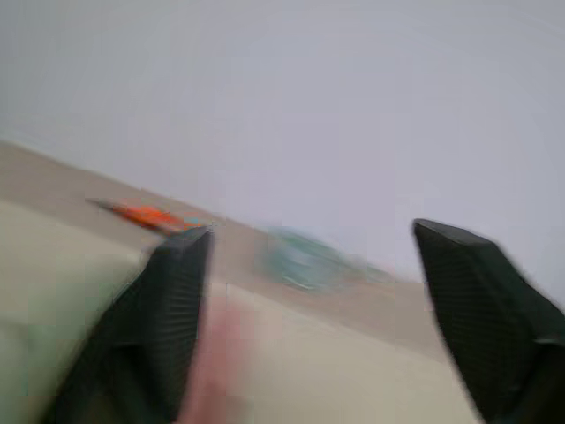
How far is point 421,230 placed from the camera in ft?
0.319

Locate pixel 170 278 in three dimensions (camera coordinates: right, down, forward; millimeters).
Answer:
(-21, 13, 67)

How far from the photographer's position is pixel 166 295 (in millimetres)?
64

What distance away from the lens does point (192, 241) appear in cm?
8.2

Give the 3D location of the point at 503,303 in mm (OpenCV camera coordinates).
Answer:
(41, 17, 62)

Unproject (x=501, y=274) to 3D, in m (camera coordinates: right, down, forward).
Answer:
(0.043, 0.012, 0.065)

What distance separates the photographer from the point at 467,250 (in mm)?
72

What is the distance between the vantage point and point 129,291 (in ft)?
0.210

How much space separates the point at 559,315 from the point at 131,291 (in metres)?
0.075

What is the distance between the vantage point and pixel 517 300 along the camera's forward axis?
6.1 cm

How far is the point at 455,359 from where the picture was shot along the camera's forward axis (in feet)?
0.251

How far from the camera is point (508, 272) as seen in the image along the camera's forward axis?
6.6 cm

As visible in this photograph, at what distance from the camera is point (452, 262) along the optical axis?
0.253 ft
